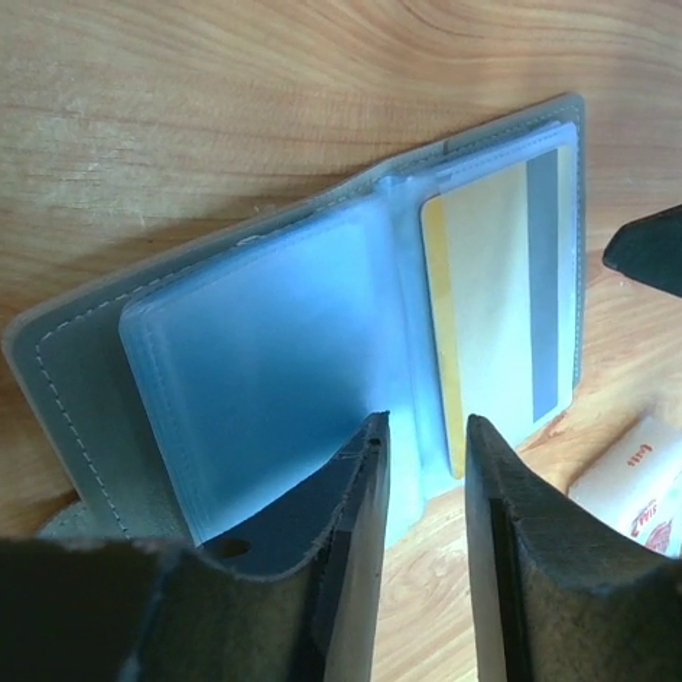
> What's the camera's distance to the card holder seen at (205,367)?
Estimated at 11.4 centimeters.
> How far ahead of the fingertips, along the approach axis, is the tan credit card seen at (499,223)?
About 4.3 centimeters along the axis.
> To center the gripper on the card holder seen at (205,367), go left or right?
My answer: left.
> Determine the left-right offset of the tan credit card from the fingertips.
Roughly 1.8 centimeters right for the tan credit card.
